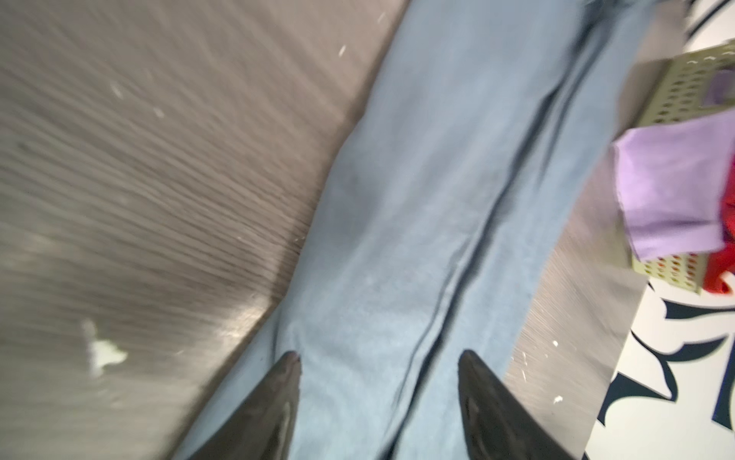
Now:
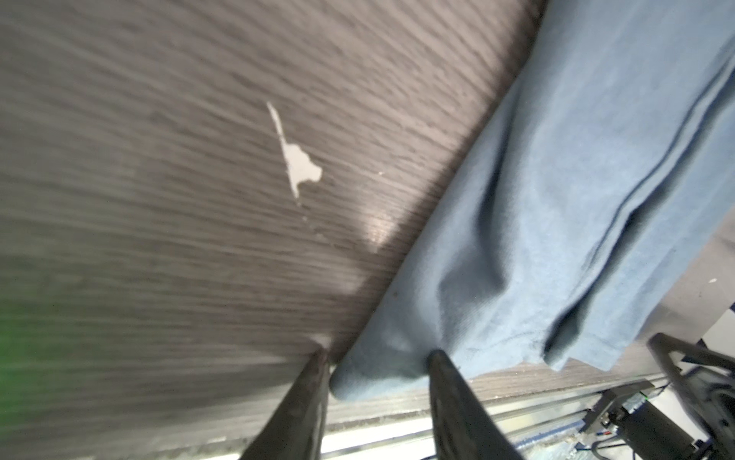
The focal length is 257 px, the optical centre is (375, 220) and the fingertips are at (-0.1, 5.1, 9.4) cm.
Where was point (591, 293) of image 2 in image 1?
[403, 427]
